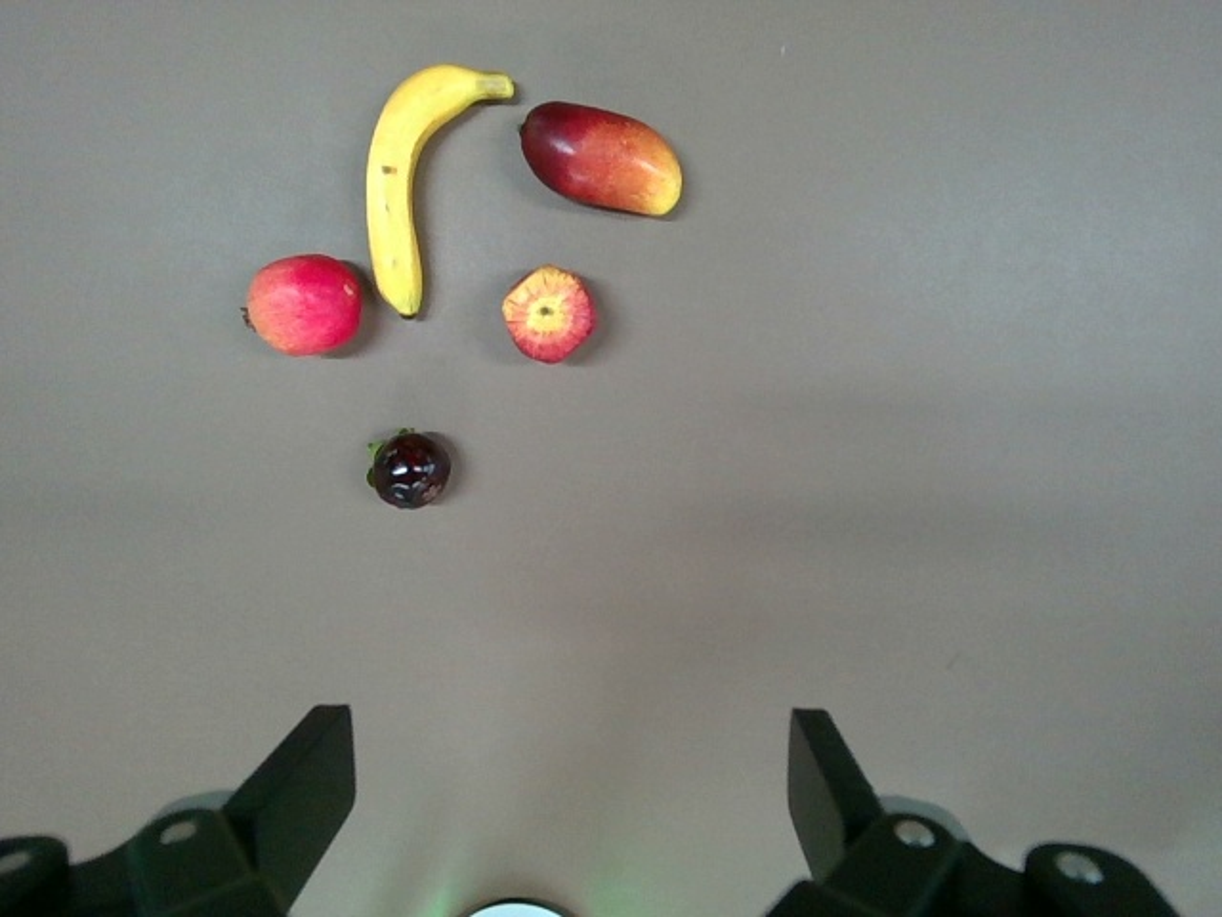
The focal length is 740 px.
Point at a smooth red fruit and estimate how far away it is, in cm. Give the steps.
Position in the image: (600, 157)
Edges: (522, 138), (681, 178)
Size in the image = √((681 − 522)² + (178 − 138)²) = 164 px
True size ≈ 11.7 cm
Distance from the camera = focal length × true size ÷ size in the image = 740 × 11.7 ÷ 164 = 52.8 cm
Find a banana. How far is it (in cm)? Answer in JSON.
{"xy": [443, 90], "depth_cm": 52.8}
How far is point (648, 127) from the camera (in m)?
0.532
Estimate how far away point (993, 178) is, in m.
0.572
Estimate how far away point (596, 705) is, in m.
0.667
